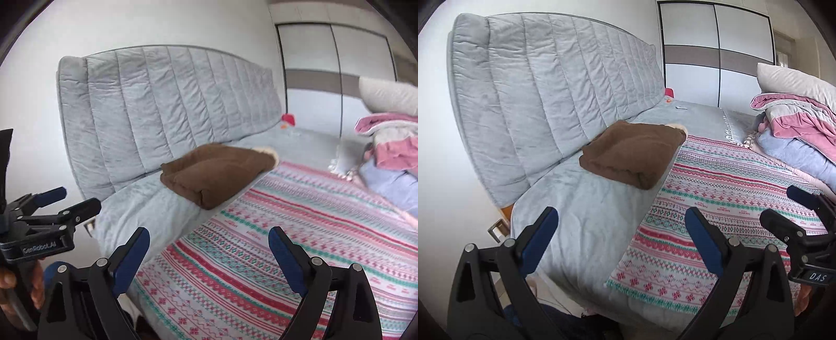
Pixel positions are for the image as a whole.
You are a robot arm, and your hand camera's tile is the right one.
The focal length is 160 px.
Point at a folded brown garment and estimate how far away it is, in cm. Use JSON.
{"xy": [633, 151], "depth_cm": 49.9}
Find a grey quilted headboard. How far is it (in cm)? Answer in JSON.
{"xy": [543, 86], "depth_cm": 43.2}
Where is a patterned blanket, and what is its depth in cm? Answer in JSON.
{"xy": [718, 189], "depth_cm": 44.2}
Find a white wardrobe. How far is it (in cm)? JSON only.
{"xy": [716, 47], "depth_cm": 153.1}
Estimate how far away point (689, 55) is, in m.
1.824
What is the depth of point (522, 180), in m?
0.401
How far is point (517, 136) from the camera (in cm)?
37.3
